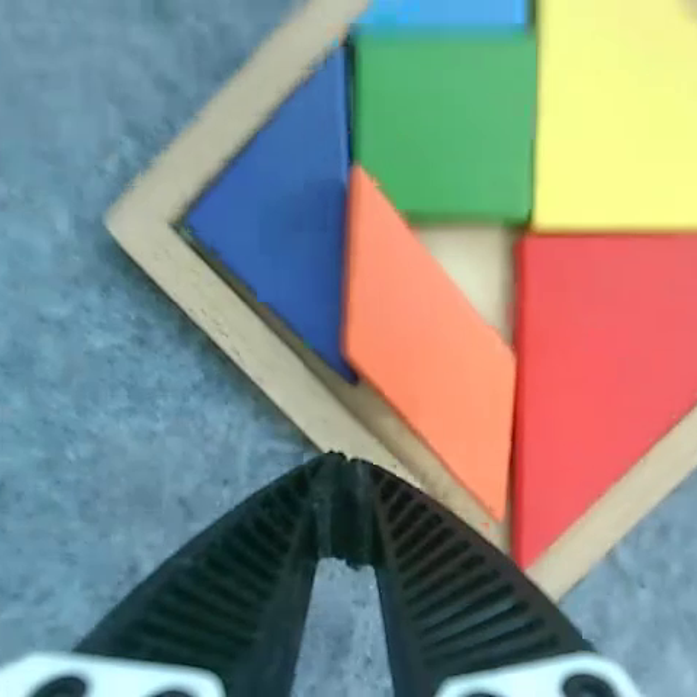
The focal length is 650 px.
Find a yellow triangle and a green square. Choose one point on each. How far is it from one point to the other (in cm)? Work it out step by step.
Yellow triangle: at (658, 137), depth ≈ 13.0 cm
Green square: at (446, 102), depth ≈ 12.9 cm
Offset across the image ≈ 4.2 cm
Depth offset = 13.0 − 12.9 = 0.1 cm
Straight-line distance = √(offset across the image² + depth offset²) = √(4.2² + 0.1²) = 4.2 cm
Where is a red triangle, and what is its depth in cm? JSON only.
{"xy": [632, 325], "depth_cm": 13.3}
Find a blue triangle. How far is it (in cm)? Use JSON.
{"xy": [272, 217], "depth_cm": 13.1}
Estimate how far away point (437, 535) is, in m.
0.103
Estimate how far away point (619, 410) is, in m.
0.134
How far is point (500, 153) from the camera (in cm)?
13.0
